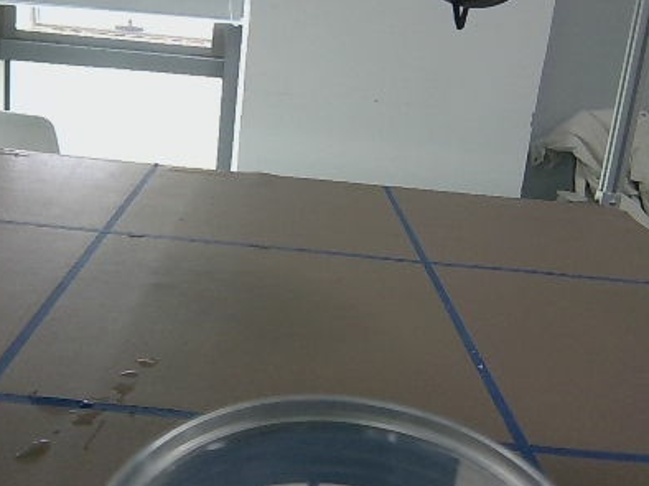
Comparing the point at 132,10 and the point at 208,414, the more distant object is the point at 132,10.
The estimated depth of the point at 394,127 from the camera is 2.48 meters.
The point at 208,414 and the point at 585,219 are 0.91 meters apart.
The distance between the camera and the point at 346,102 comes out to 2.44 meters.
The camera sees the point at 620,116 at a depth of 1.32 meters.
The distance between the lens and the point at 597,226 is 1.24 meters.
The picture puts the point at 585,219 at a depth of 1.28 meters.
Measured point to point, the point at 132,10 and the point at 346,102 are 0.76 meters apart.
